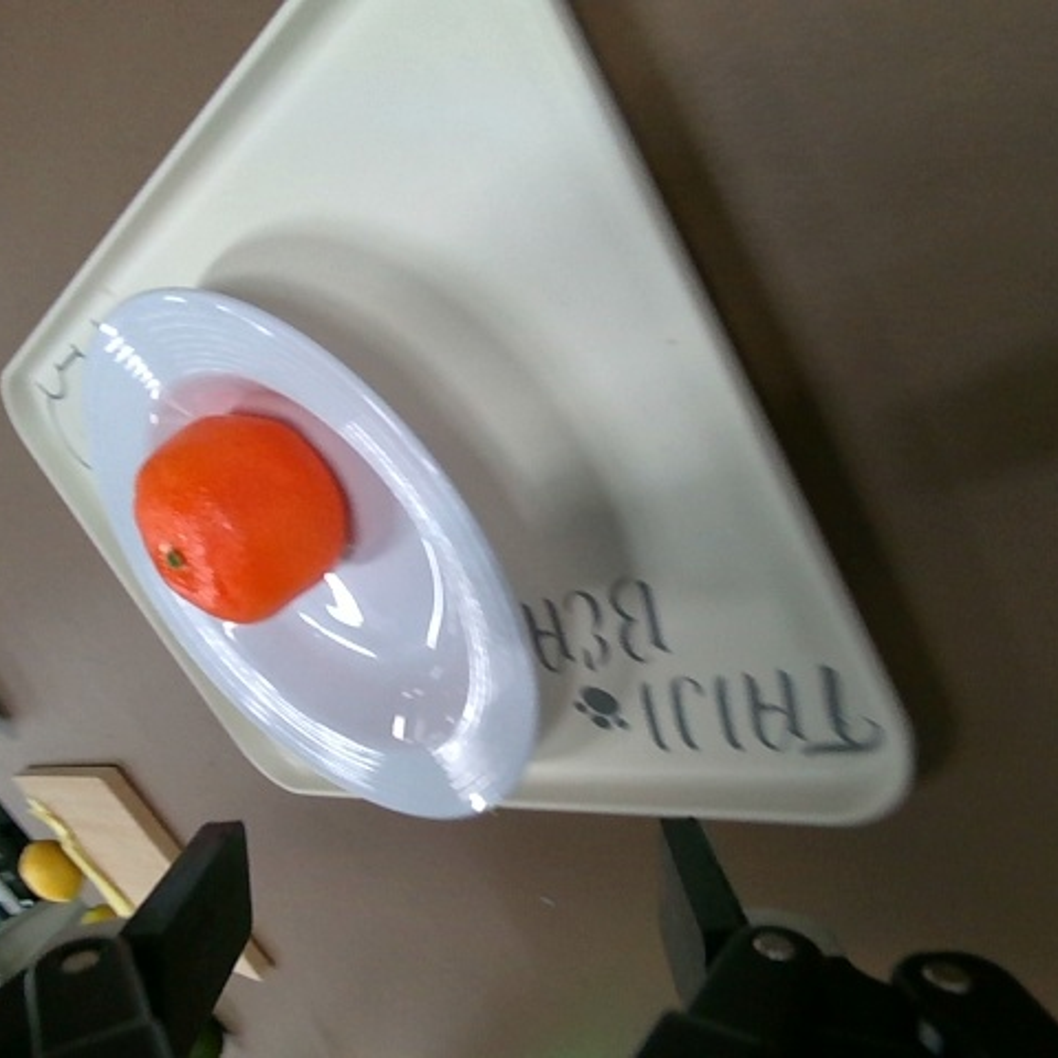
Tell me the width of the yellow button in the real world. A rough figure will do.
Yellow button not found.
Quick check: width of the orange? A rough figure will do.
Approximately 70 millimeters.
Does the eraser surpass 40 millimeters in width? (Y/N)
Can't see any eraser.
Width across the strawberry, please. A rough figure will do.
Can't see any strawberry.
